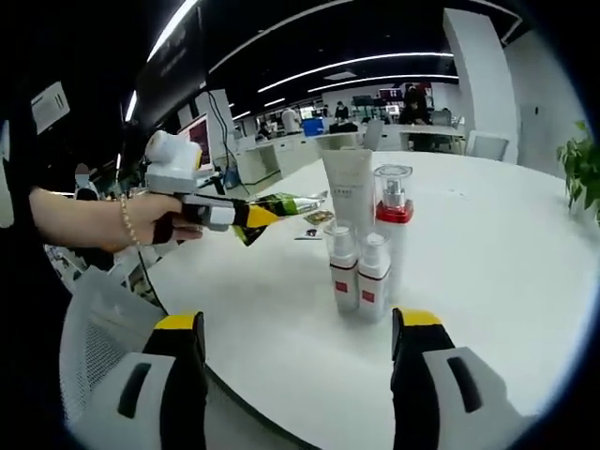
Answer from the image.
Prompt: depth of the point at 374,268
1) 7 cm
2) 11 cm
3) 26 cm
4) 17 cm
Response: 4) 17 cm

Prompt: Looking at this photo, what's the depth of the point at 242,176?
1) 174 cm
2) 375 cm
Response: 2) 375 cm

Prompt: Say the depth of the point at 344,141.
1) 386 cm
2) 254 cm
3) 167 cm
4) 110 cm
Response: 2) 254 cm

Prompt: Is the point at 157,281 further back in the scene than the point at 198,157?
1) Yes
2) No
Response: 1) Yes

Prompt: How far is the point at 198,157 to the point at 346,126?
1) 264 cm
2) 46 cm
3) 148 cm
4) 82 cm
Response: 1) 264 cm

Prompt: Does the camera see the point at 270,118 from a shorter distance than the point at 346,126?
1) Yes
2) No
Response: 2) No

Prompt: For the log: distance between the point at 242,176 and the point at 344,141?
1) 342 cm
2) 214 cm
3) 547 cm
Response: 2) 214 cm

